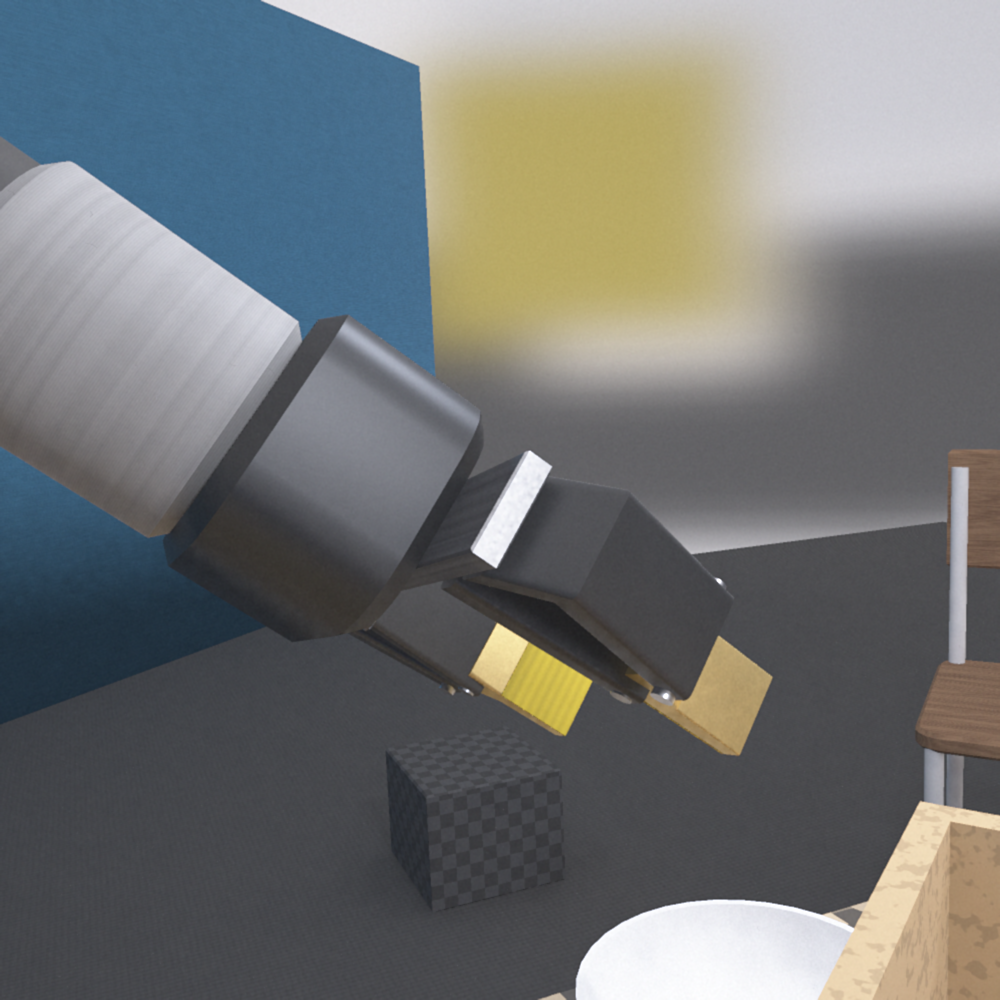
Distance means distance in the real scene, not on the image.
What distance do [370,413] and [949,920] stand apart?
18.0cm

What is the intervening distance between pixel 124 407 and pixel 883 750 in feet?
9.152

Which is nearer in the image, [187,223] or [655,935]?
[655,935]

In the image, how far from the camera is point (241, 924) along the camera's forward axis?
1.978 metres

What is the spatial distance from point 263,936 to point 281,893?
157mm

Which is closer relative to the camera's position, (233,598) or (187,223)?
(233,598)

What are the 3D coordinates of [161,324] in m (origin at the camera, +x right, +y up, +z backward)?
(-0.063, 0.033, -0.194)

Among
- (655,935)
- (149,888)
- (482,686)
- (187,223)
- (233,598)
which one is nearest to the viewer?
(233,598)

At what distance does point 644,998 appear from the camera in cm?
42.3

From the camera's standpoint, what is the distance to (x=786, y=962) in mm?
433

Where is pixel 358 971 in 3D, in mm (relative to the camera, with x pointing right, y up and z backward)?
(-247, -823, -1809)

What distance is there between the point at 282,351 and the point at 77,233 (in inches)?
1.68

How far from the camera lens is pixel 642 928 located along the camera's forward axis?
0.434 meters

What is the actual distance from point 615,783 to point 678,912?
2.183 m

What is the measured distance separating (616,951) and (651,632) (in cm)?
29.2

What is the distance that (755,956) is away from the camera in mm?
438

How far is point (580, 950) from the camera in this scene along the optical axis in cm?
184.3

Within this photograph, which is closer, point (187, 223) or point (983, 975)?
point (983, 975)

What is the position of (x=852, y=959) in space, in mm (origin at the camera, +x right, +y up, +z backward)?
(64, -84, -188)

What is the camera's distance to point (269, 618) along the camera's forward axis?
0.746 feet

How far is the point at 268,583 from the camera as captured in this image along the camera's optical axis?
0.197 meters

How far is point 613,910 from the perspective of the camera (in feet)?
6.464

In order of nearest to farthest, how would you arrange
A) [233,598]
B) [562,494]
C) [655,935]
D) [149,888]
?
[562,494] → [233,598] → [655,935] → [149,888]
